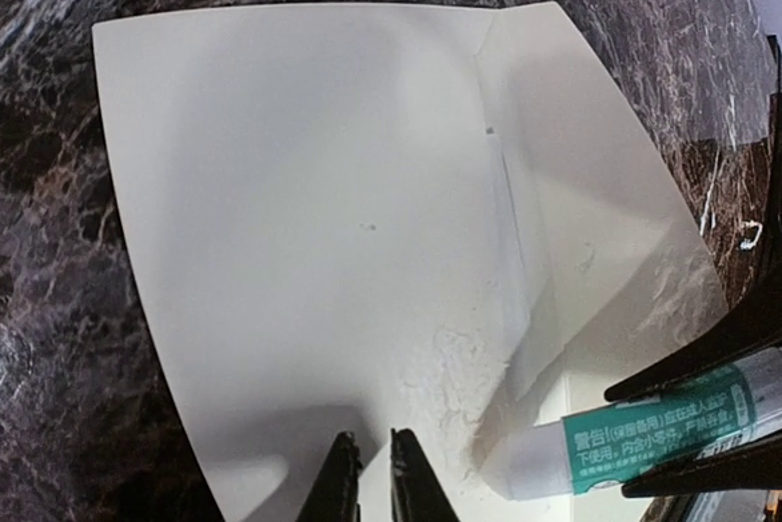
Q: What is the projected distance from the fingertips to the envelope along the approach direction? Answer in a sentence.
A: Only counting the approach direction, the envelope is forward of the fingertip plane by 3.3 cm.
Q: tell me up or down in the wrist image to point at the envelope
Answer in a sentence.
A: Going by the hand-eye camera, the hand must shift toward the envelope up.
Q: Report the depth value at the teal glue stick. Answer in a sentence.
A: From the viewpoint of this photo, the teal glue stick is 9.3 cm away.
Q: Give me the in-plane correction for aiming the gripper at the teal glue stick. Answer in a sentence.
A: Lining the jaws up with the teal glue stick requires a translation of 5.6 cm right and 0.6 cm down.
